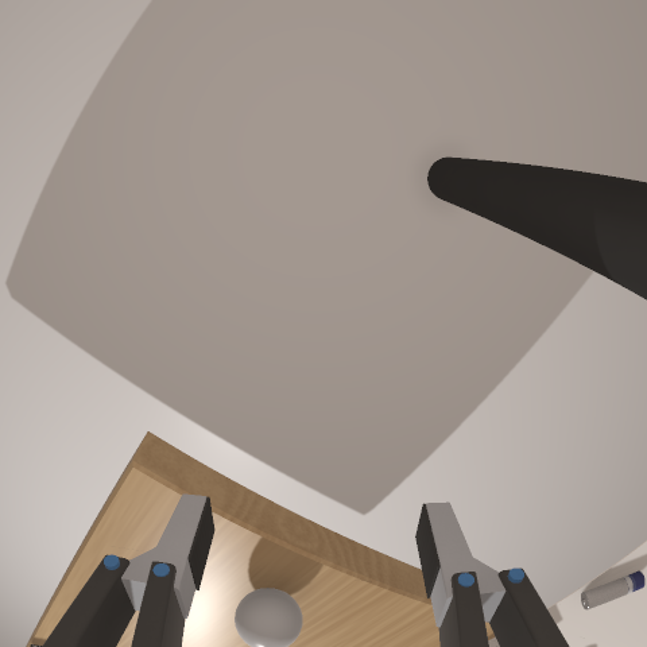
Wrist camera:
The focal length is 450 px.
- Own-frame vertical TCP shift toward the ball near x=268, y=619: down
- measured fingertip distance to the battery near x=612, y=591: 26 cm
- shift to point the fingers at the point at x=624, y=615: 26 cm right / 22 cm down
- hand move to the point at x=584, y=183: 23 cm right / 10 cm up / 26 cm forward
